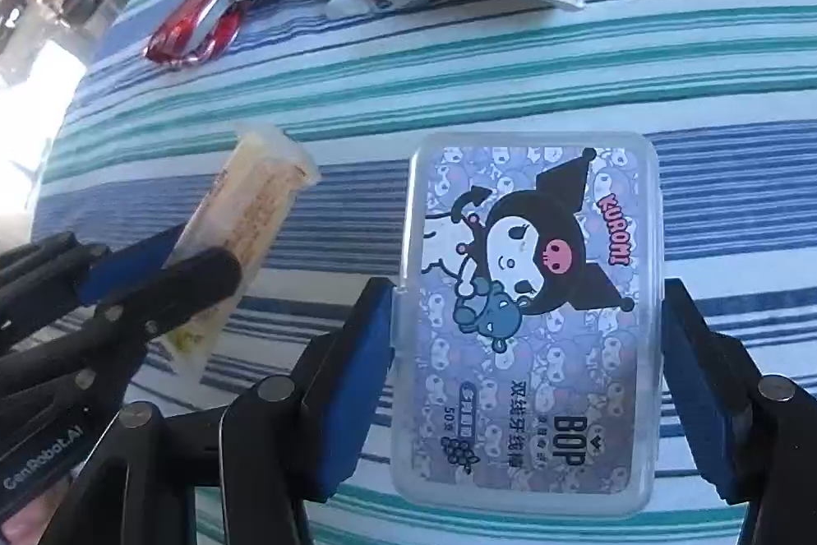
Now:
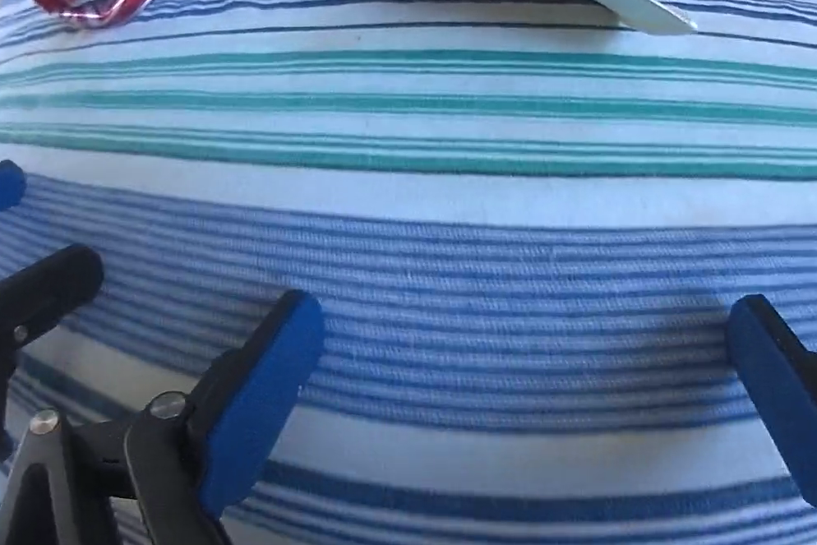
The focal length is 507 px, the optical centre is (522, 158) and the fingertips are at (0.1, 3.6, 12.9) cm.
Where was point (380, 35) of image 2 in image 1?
[398, 40]
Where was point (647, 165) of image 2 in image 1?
[567, 102]
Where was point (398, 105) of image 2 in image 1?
[410, 87]
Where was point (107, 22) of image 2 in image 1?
[204, 60]
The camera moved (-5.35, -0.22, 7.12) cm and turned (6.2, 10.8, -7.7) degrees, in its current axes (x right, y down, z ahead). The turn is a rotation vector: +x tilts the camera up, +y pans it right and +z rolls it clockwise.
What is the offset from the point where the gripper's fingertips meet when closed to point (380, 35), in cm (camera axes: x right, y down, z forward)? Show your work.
Same point in image 1: (398, 40)
Lens distortion: small
With the camera's turn undone = (398, 40) rotated by (-6.2, -10.8, 7.7) degrees = (309, 68)
Shift in x = 309 − 380 = -71 px
Pixels from centre = 309 − 522 = -213 px
Depth = (focal length × move right − pixels from centre × move ahead) ÷ shift = (507 × (-5.35) − (-213) × 7.12) ÷ (-71) = (-2712.45 − (-1516.56)) ÷ (-71) = -1195.89 ÷ (-71) = 16.8 cm
Right of the camera ≈ -4.9 cm
Down from the camera ≈ -4.3 cm
From the fingertips = (right, down, depth) − fingertips = (-4.9, -4.3, 16.8) − (0.1, 3.6, 12.9) = (-5.0, -7.9, 3.9) cm
Would the fingertips close on that exact spot? no
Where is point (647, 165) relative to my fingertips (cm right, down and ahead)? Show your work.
Same point in image 1: (567, 102)
Lens distortion: small
With the camera's turn undone = (567, 102) rotated by (-6.2, -10.8, 7.7) degrees = (475, 157)
Shift in x = 475 − 647 = -172 px
Pixels from centre = 475 − 522 = -47 px
Depth = (focal length × move right − pixels from centre × move ahead) ÷ shift = (507 × (-5.35) − (-47) × 7.12) ÷ (-172) = (-2712.45 − (-334.64)) ÷ (-172) = -2377.81 ÷ (-172) = 13.8 cm
Right of the camera = (x − centre x) × depth ÷ focal length = (647 − 522) × 13.8 ÷ 507 = 3.4 cm
Down from the camera = (y − centre y) × depth ÷ focal length = (165 − 158) × 13.8 ÷ 507 = 0.2 cm
From the fingertips = (right, down, depth) − fingertips = (3.4, 0.2, 13.8) − (0.1, 3.6, 12.9) = (3.3, -3.4, 0.9) cm
Would the fingertips close on that exact spot? no
